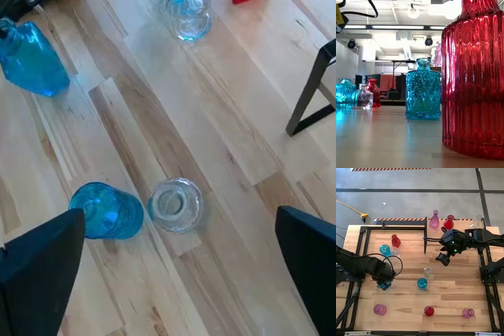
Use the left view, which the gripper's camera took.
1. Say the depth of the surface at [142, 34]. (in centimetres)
46.5cm
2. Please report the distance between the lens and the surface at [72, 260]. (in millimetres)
92mm
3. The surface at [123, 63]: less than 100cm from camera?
Yes
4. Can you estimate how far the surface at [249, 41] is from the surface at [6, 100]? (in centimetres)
40.3cm
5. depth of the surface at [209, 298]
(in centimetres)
35.9cm
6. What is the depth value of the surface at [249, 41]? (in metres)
0.419m
